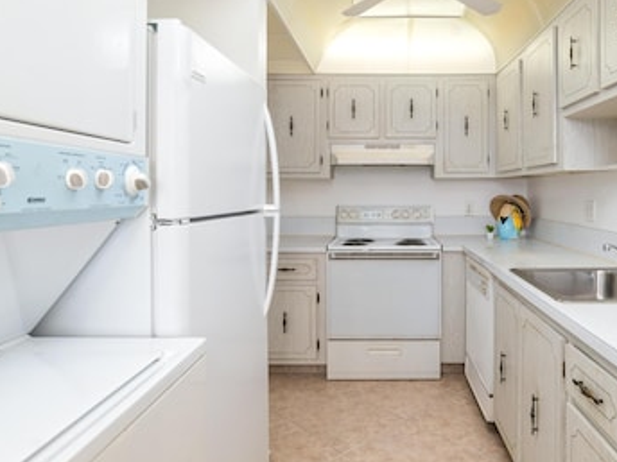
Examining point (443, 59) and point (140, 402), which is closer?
point (140, 402)

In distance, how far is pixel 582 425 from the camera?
1.32 metres

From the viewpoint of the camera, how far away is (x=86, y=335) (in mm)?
1381

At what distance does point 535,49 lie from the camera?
2.37 metres

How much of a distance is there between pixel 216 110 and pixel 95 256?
21.1 inches

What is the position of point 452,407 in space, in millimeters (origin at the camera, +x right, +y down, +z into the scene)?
(911, 1066, 2875)

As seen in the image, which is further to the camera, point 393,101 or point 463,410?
point 393,101

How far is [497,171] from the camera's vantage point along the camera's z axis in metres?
3.39

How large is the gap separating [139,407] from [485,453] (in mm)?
2005

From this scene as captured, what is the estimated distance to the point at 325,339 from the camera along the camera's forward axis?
11.3 ft

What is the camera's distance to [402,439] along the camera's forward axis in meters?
2.59

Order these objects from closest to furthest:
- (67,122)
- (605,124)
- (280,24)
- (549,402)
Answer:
1. (67,122)
2. (549,402)
3. (605,124)
4. (280,24)

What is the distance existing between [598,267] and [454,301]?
4.34 ft

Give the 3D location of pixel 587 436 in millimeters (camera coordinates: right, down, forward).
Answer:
(804, 584, 1282)

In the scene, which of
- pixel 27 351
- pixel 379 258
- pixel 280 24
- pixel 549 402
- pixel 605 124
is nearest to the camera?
pixel 27 351

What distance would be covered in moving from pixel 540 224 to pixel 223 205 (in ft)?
8.57

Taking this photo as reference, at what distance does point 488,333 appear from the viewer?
249 cm

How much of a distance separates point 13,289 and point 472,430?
2.34 m

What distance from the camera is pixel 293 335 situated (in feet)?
11.4

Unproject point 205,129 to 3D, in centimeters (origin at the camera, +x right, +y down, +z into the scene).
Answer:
(-29, -31, 144)

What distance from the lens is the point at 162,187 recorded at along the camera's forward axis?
1.32 meters

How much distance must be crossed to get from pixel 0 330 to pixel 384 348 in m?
2.53

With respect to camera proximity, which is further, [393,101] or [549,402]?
[393,101]
